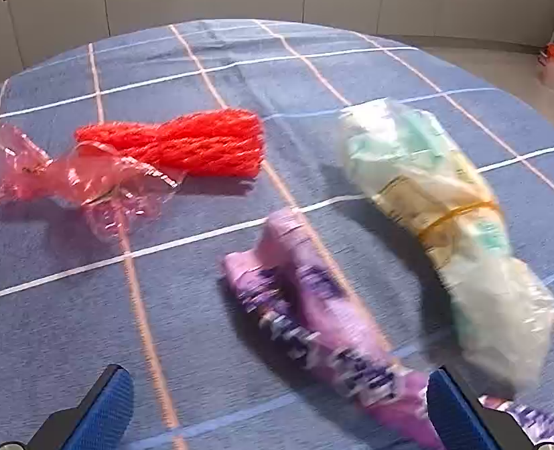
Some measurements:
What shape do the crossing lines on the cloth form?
Four-sided checks, like a grid

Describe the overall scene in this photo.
Several crumpled plastic packages lie on a blue cloth with a checked pattern of white, orange and light blue lines. One is red, one is purple and one is whitish with a band around it. The dark tips of a gripper poke in at the bottom corners.

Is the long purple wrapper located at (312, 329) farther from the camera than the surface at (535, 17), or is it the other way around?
surface at (535, 17)

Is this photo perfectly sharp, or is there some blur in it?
There is some blur

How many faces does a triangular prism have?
Five

